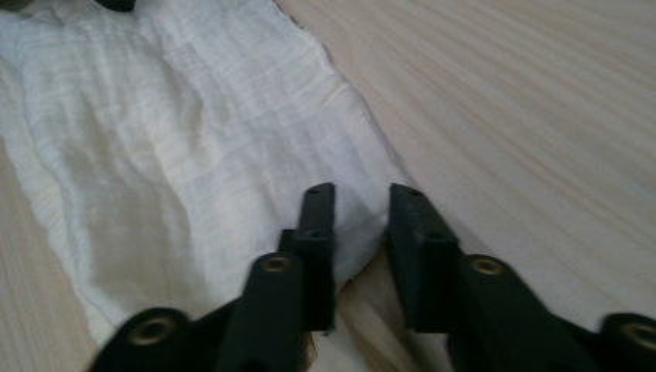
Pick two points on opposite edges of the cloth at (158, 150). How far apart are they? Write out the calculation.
Actual size ≈ 15.6 cm
Edge pixels: (21, 183), (364, 103)
Size in the image = sqrt((364 - 21)^2 + (183 - 103)^2) = 352 px
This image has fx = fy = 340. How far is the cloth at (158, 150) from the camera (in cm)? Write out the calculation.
Depth = focal length * actual size / size in the image = 340 * 15.6 / 352 = 15.1 cm
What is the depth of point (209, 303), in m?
0.095
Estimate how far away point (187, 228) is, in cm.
11.6
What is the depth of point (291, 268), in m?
0.068
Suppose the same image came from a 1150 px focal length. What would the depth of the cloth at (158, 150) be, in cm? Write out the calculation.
Depth = focal length * actual size / size in the image = 1150 * 15.6 / 352 = 51.0 cm
